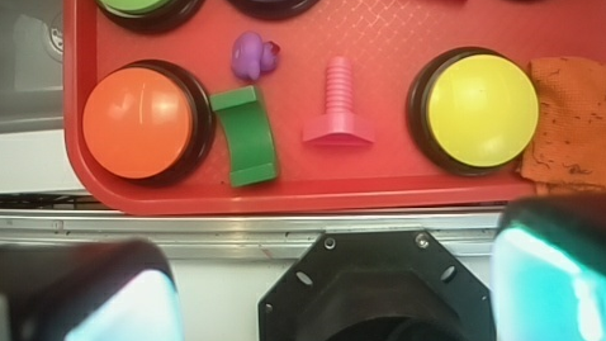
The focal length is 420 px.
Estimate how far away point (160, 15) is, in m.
0.280
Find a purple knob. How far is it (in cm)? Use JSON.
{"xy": [251, 56], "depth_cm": 27.3}
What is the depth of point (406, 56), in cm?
29.7
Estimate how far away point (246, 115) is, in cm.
27.7
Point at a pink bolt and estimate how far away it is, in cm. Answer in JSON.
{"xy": [337, 105], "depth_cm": 27.6}
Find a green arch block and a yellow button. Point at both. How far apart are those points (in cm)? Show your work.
Green arch block: pixel (250, 135), depth ≈ 27.7 cm
Yellow button: pixel (477, 110), depth ≈ 26.0 cm
Offset across the image ≈ 14.6 cm
Depth offset = 27.7 - 26.0 = 1.7 cm
Total distance = √(offset across the image² + depth offset²) = √(14.6² + 1.7²) = 14.7 cm
